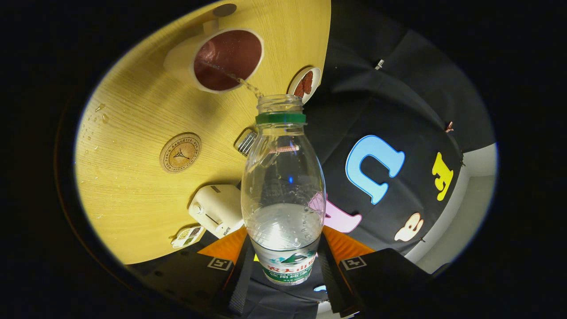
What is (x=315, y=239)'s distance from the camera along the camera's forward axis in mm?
95

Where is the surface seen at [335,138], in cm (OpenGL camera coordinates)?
(22.7, 14.6, -64.9)

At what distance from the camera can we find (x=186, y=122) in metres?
0.204

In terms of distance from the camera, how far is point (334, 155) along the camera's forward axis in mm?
641

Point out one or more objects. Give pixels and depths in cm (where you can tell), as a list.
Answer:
- round coaster (180, 153): 23.2 cm
- clear bottle (282, 186)
- white cup (221, 60)
- table (133, 186)

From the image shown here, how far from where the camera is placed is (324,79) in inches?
27.11

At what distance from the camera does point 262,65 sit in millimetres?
255

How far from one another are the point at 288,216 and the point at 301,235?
2.1 centimetres

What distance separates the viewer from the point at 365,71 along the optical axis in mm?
633

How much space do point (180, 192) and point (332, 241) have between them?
0.371 m

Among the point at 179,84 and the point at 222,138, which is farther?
the point at 222,138

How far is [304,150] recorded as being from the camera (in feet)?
0.296

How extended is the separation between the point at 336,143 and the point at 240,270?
2.185 feet

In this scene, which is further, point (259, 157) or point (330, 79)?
point (330, 79)

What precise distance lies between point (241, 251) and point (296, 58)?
0.512 metres

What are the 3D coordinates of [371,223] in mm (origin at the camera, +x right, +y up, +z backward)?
(433, -341, -596)

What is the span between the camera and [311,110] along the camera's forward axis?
0.675 m

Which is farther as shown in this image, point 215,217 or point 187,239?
point 187,239
